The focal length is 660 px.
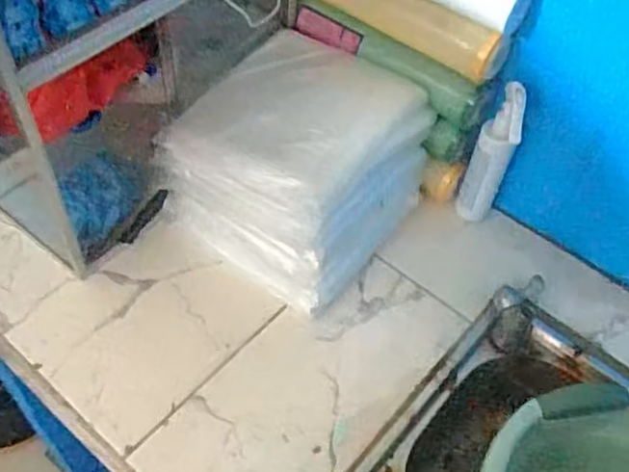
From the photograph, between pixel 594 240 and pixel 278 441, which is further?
pixel 594 240

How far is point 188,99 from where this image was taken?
842 millimetres

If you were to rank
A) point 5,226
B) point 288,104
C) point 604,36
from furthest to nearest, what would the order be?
point 5,226
point 288,104
point 604,36

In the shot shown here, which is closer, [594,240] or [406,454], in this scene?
[406,454]

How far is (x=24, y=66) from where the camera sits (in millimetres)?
612

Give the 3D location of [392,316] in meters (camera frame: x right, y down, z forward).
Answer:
(0.101, 0.104, 0.856)

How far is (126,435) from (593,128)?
662mm

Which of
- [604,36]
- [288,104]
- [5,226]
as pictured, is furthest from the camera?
[5,226]

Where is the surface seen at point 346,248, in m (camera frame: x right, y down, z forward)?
(0.039, 0.015, 0.815)

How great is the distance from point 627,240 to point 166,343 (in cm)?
61.2

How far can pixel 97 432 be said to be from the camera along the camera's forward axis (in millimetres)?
741

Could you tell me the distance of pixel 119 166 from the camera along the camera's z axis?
0.851 m

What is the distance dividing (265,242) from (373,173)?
0.154 meters

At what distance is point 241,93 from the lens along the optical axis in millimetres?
832

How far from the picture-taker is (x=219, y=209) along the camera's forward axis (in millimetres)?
825

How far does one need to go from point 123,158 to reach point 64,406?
313 millimetres

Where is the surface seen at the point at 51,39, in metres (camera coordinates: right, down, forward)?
(-0.252, -0.188, 0.635)

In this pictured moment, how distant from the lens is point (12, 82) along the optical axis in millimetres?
612

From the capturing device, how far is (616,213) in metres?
0.861

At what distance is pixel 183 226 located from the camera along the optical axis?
86.8 centimetres

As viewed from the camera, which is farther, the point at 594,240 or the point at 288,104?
the point at 594,240

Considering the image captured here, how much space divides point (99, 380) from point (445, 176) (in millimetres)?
526

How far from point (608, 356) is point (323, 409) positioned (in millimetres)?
375
